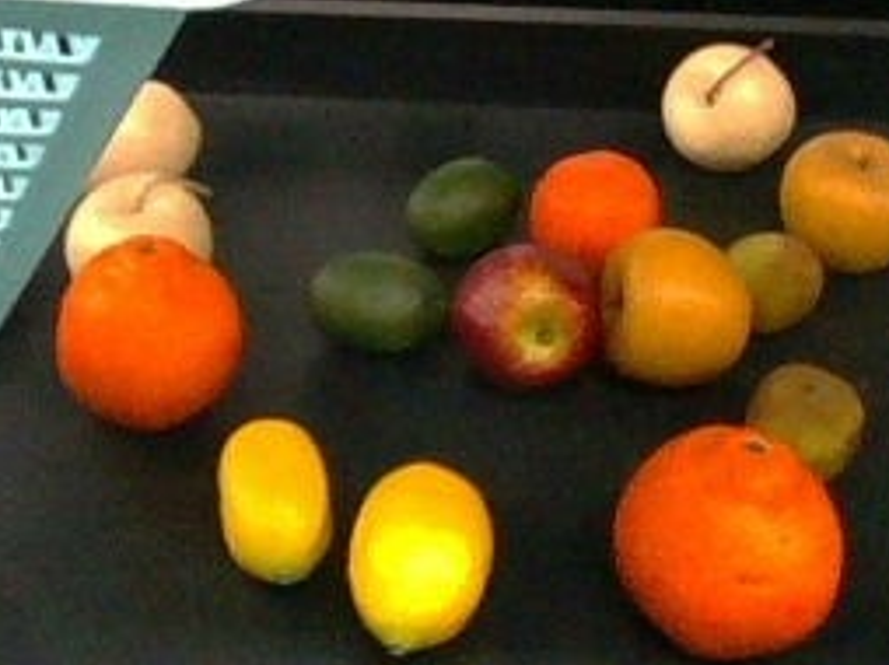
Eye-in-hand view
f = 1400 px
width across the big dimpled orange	10.2 cm
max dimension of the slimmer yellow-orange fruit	7.8 cm
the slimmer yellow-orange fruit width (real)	5.3 cm
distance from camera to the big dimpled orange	58.3 cm
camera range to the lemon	61.0 cm
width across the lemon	6.6 cm
